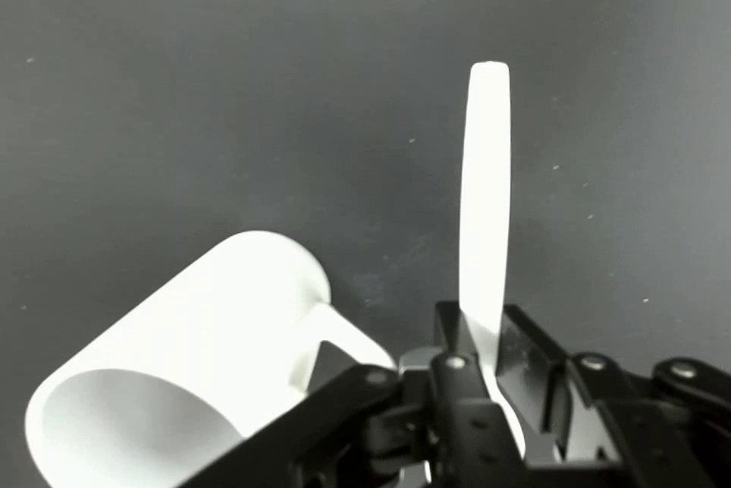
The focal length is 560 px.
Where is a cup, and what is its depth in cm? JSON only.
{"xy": [224, 319], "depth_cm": 19.7}
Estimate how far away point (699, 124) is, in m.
0.238
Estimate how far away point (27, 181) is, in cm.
29.4
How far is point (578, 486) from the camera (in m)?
0.091
